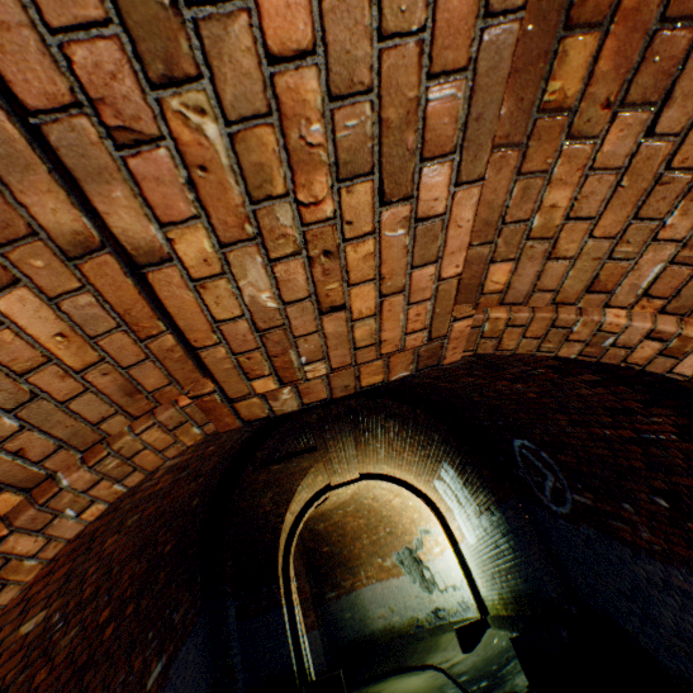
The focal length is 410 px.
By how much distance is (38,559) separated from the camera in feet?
4.44

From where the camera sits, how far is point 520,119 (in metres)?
0.98

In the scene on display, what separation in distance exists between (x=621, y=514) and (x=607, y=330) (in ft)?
10.0

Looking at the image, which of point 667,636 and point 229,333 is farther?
point 667,636

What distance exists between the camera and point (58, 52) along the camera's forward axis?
0.58 m

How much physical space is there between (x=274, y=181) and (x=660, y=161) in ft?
3.23

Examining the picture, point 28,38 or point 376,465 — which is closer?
point 28,38

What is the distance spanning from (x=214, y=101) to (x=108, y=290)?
0.56 metres

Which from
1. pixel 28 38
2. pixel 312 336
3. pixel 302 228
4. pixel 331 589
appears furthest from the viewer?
pixel 331 589

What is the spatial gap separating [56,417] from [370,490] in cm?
1216

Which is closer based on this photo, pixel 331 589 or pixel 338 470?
pixel 338 470

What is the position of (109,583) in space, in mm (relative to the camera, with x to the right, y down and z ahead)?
(-1740, 1748, 2897)

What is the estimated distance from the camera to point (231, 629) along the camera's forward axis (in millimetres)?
5161

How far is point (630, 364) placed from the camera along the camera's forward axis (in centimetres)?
164

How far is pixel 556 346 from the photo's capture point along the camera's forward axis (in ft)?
5.43

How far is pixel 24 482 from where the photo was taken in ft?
4.04

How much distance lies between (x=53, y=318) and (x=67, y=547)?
65.9 inches

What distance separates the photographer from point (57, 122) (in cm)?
64

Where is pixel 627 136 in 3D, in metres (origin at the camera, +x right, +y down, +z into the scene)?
(0.69, -0.51, 1.01)

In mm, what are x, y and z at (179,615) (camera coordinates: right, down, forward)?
(-1847, 2979, 4328)

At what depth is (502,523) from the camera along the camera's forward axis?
6654 mm

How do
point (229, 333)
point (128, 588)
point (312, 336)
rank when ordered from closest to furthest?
point (229, 333)
point (312, 336)
point (128, 588)

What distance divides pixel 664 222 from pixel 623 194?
17 centimetres
